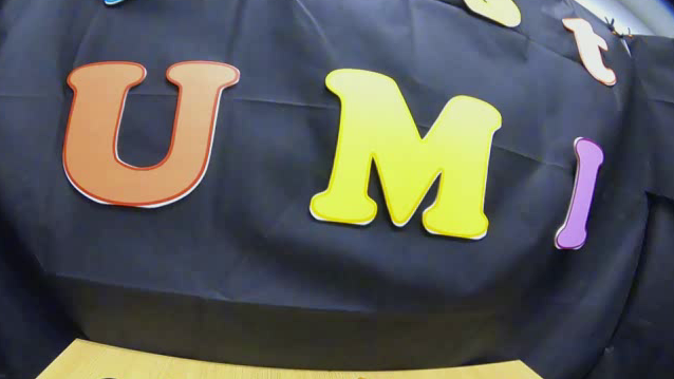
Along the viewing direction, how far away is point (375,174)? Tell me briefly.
Roughly 64 cm.
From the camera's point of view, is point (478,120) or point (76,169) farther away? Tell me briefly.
Point (478,120) is farther.
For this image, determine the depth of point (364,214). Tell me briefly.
Somewhere near 63 cm.
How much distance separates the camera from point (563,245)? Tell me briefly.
It's 70 cm away.
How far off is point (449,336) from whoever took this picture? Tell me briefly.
It's 70 cm away.
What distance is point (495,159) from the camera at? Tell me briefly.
The camera is 68 cm from point (495,159).
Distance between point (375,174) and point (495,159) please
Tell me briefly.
Around 28 cm, point to point.
